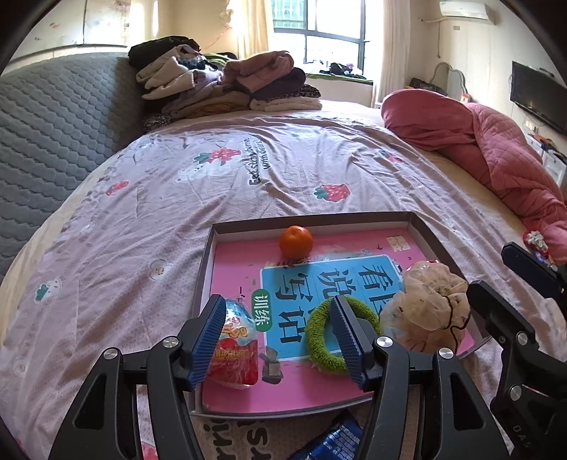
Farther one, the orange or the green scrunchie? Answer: orange
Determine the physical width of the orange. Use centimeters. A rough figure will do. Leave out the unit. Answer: 4
